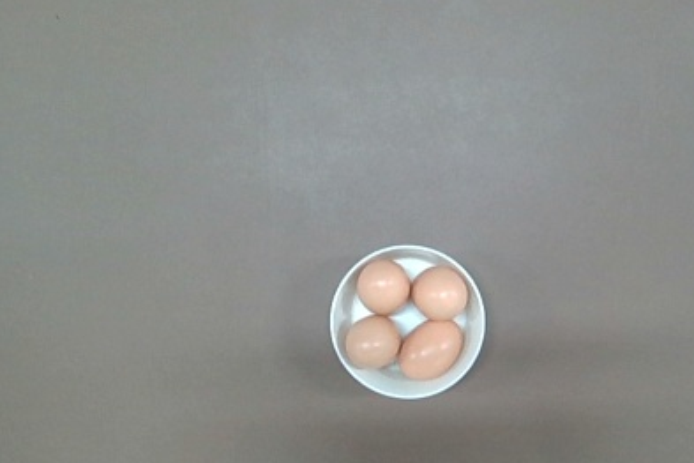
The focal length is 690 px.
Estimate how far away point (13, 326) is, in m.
0.574
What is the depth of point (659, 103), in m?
0.548
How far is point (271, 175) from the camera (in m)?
0.558
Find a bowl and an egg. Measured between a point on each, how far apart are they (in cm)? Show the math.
Bowl: pixel (415, 258), depth ≈ 54.2 cm
Egg: pixel (435, 345), depth ≈ 51.9 cm
Gap in the image plane ≈ 6.8 cm
Depth gap = 54.2 − 51.9 = 2.3 cm
Total distance = √(gap in the image plane² + depth gap²) = √(6.8² + 2.3²) = 7.2 cm
